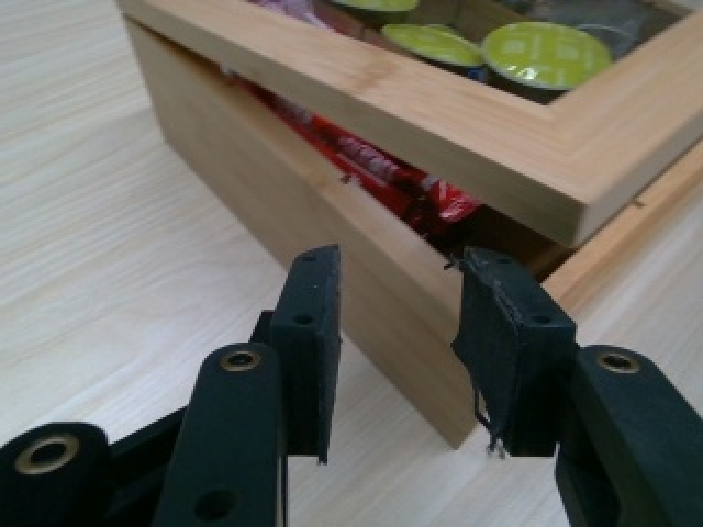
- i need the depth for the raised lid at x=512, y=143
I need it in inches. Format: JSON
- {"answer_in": 4.6}
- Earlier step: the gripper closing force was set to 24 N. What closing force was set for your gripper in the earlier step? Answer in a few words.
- 24 N
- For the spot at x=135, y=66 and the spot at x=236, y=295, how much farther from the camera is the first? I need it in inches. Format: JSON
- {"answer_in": 4.2}
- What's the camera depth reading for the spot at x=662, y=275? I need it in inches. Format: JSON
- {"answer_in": 9.1}
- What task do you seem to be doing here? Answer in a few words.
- Opening or closing a wooden box
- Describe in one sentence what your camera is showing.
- A black two-fingered gripper is in front of a partly open light wooden box on a pale wood-grain surface, with red wrapped items and round green-topped items visible in the box.
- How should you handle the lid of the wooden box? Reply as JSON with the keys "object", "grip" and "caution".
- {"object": "wooden box lid", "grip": "hold it by the wooden frame at its edge", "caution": "move it slowly and avoid pressing on the panel inside the frame"}
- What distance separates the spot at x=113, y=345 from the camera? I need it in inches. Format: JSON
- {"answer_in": 8.0}
